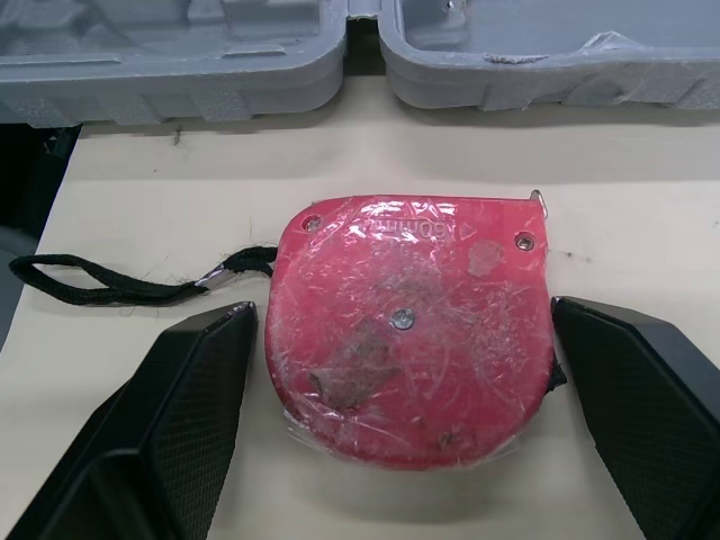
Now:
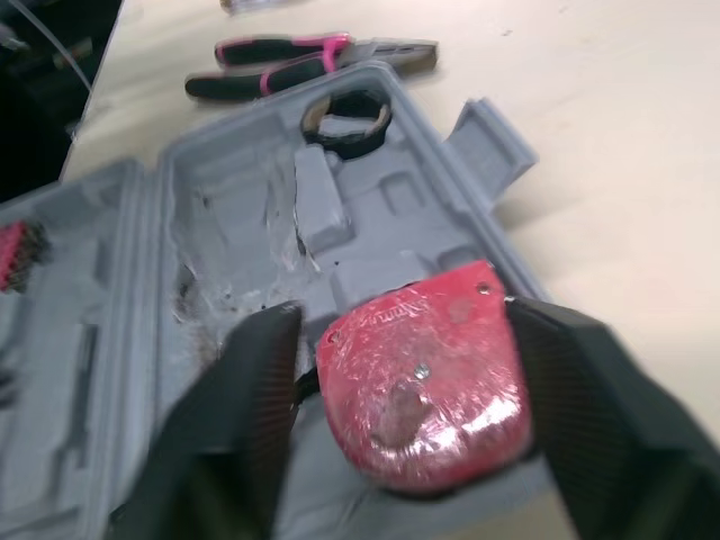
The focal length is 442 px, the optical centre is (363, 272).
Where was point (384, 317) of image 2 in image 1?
moved
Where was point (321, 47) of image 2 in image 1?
out of view
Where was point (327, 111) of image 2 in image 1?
out of view
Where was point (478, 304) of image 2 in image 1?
moved
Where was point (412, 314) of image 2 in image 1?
moved
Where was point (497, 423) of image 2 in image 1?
moved
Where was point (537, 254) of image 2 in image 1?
out of view
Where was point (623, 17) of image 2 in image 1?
out of view
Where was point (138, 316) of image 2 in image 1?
out of view
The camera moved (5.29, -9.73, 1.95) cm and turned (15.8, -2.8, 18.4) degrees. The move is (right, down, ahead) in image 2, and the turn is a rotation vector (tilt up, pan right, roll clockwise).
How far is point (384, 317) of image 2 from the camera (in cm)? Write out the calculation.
Same point in image 1: it moved, so can't triangulate
Depth by eye ≈ 13.6 cm
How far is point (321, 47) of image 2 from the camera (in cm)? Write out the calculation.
Same point in image 1: out of view, so can't triangulate
Depth by eye ≈ 26.1 cm
